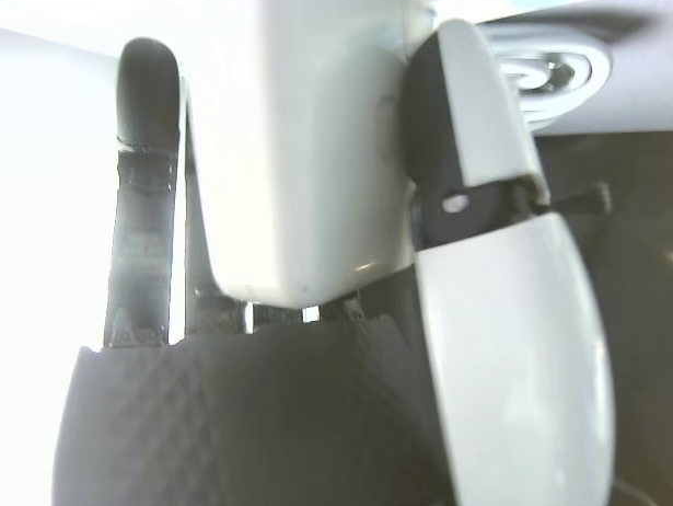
Q1. How far is the surface at column 581, row 69 from me, looking through this camera, in centimeters?
A1. 17.9cm

Q2. Checking: how far is the surface at column 594, row 221 from the surface at column 612, row 204, in centimeters?
A2. 3.6cm

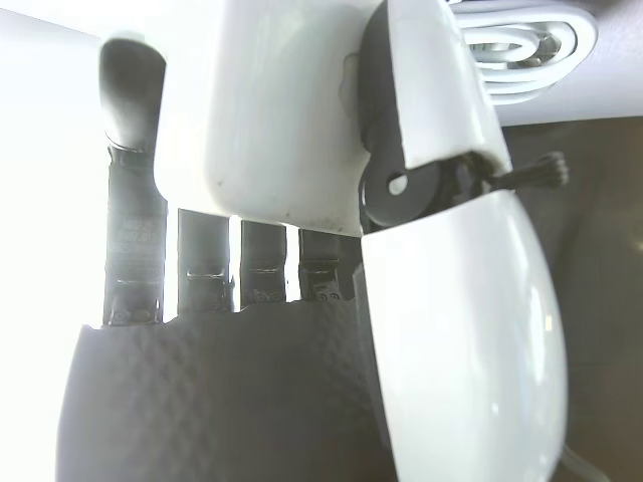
Q3. How far is the surface at column 584, row 358 from me, looking through this camera, in centimeters?
A3. 60.3cm

Q4. Checking: how far is the surface at column 580, row 134 from the surface at column 524, row 86, in centimeters?
A4. 41.1cm

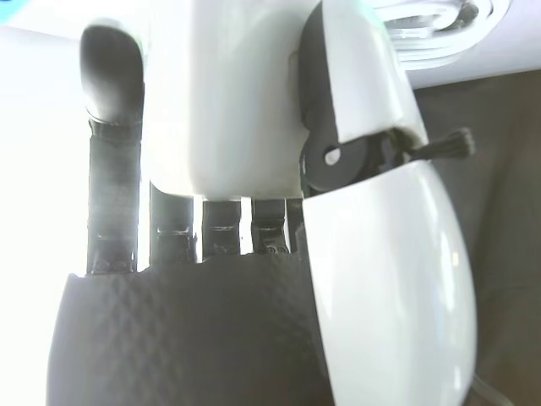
Q5. How far is the surface at column 436, row 125 from me, looking through this camera, in centimeters?
A5. 56.1cm

Q6. Checking: how far is the surface at column 436, row 125 from the surface at column 440, row 123, in centimeters?
A6. 0.9cm

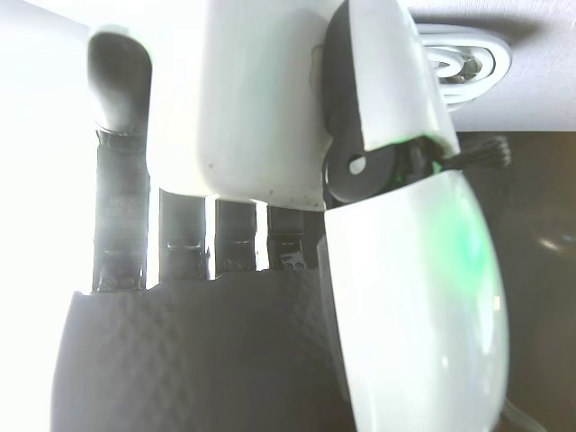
Q7. How far is the surface at column 452, row 33 from me, looking through this camera, in centimeters?
A7. 16.8cm

Q8. Checking: how far is the surface at column 452, row 33 from the surface at column 524, row 148, in centimeters?
A8. 47.3cm

